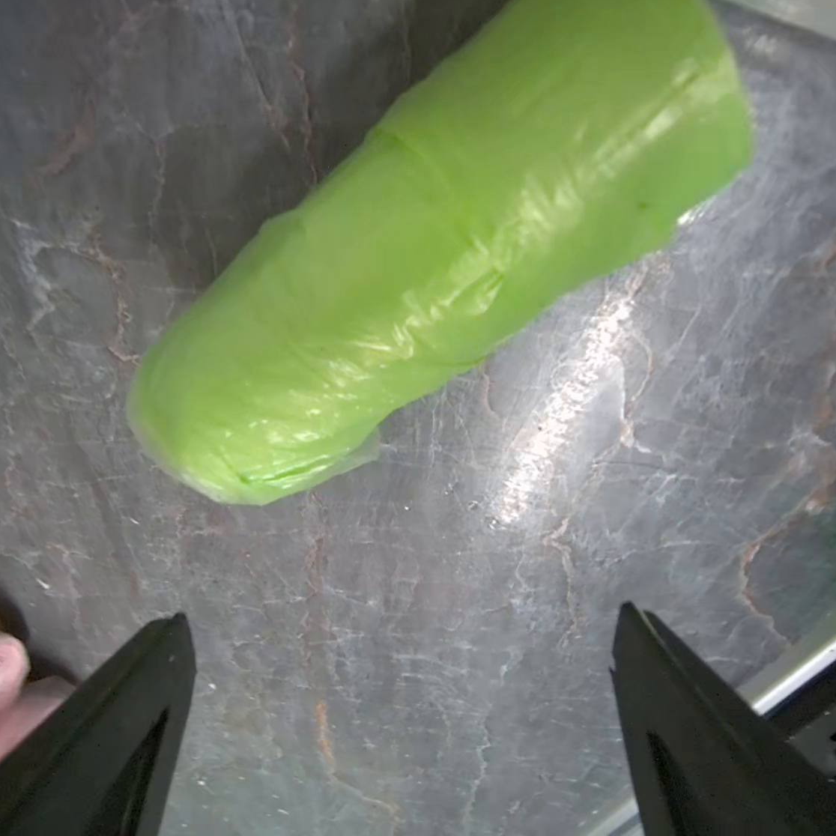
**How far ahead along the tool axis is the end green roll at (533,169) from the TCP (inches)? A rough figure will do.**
1

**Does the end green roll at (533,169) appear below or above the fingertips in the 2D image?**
above

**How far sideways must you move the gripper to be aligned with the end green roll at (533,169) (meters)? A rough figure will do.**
0.02 right

